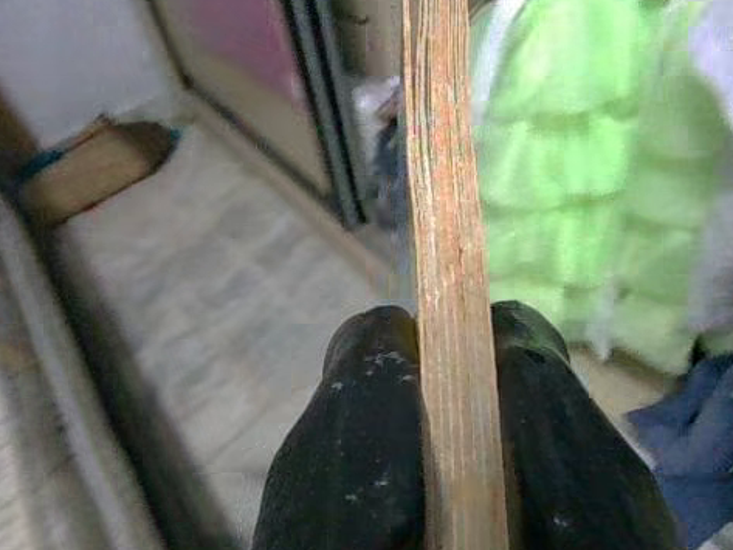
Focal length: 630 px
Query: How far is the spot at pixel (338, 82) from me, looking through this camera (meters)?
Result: 1.02 m.
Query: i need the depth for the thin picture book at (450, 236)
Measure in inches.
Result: 3 in.
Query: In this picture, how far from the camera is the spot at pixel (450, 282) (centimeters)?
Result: 8 cm.
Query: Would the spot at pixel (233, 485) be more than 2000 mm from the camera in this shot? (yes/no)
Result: No.
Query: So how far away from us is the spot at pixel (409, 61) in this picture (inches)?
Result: 4 in.
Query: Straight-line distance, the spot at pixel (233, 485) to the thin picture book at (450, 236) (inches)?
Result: 37 in.
